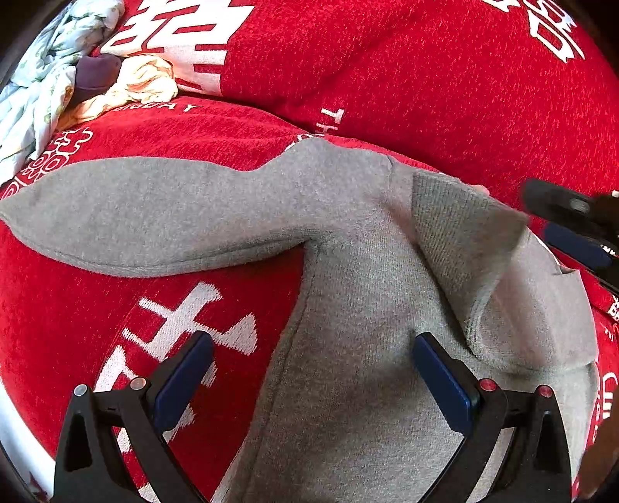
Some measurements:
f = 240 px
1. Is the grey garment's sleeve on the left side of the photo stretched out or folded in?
The sleeve on the left is stretched out to the side.
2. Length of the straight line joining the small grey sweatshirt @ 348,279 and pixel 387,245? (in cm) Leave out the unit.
4.3
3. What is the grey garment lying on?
Red fabric with white printed characters
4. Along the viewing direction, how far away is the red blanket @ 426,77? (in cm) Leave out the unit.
19.8
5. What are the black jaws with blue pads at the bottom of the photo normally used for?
Gripping and picking things up
